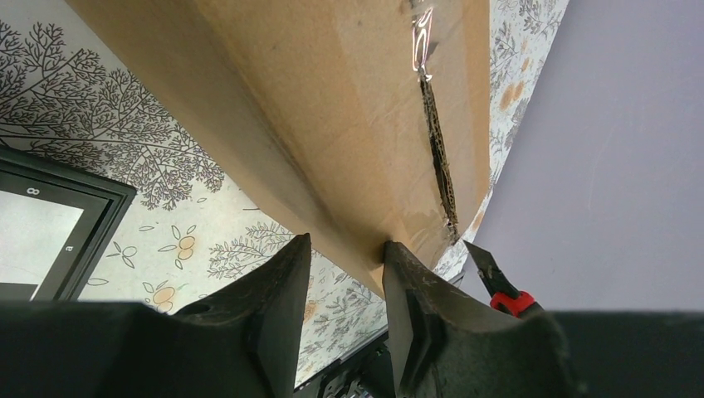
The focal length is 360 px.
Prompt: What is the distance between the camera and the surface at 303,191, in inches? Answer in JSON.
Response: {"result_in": 4.2}

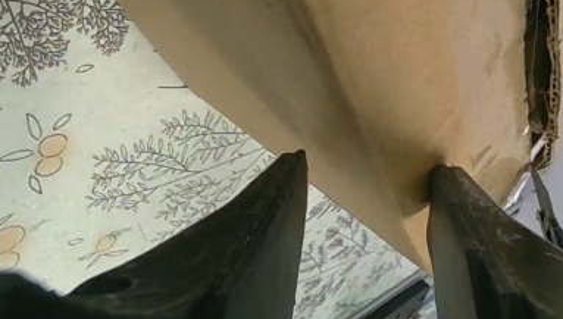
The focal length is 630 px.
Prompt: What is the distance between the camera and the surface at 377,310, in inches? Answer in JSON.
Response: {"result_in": 21.6}

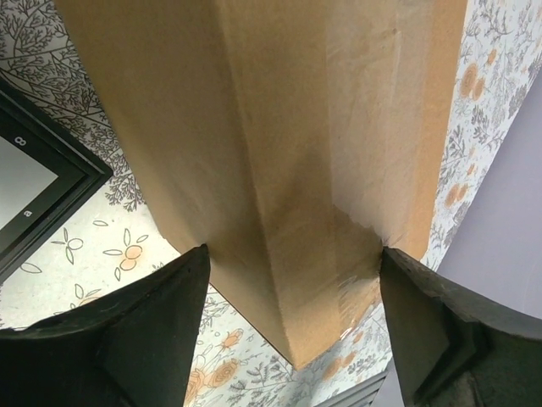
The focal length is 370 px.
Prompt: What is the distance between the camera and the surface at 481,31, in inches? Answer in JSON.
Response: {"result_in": 14.9}

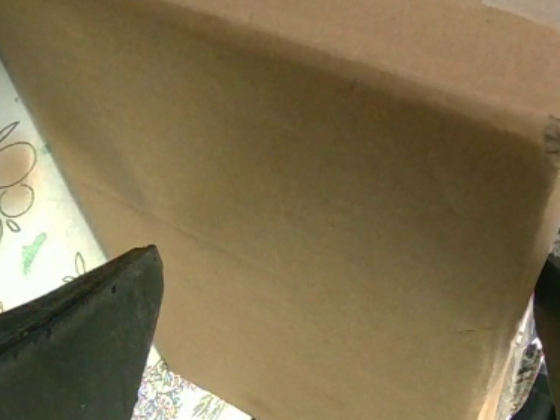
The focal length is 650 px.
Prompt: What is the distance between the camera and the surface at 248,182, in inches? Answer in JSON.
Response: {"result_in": 4.9}

